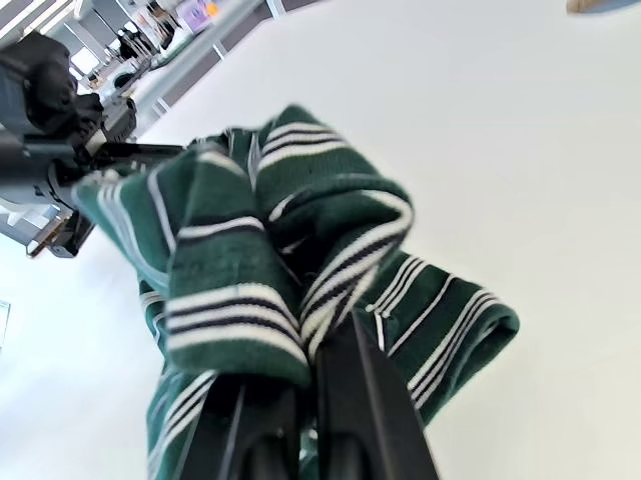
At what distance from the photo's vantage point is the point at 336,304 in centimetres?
6.8

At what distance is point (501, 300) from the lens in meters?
0.145

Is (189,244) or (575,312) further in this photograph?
(575,312)

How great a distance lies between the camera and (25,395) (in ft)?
0.964

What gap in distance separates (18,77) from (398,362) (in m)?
0.261

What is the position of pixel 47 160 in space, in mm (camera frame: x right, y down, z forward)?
(-173, -64, 193)

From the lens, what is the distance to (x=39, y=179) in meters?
0.201

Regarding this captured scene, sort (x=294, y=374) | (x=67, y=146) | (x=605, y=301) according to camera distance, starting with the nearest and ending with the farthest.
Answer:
1. (x=294, y=374)
2. (x=605, y=301)
3. (x=67, y=146)

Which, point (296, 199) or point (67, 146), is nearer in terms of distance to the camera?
point (296, 199)

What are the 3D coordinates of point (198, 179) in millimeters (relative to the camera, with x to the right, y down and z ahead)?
(-29, -20, 74)

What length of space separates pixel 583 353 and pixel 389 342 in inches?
2.98

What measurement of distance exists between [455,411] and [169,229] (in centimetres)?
13.2

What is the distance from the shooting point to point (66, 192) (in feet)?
0.661

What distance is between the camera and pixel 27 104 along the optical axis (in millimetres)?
178

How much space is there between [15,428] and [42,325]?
0.121 meters

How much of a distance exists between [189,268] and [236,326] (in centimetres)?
1.7

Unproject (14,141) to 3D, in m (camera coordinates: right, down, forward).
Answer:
(-0.197, -0.078, 0.193)

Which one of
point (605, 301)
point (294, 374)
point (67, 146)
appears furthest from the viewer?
point (67, 146)

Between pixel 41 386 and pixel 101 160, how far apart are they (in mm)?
243

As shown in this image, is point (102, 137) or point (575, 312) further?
point (102, 137)

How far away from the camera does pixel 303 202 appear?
75 mm

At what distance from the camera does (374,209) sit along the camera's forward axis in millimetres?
72

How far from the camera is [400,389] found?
6.1 cm
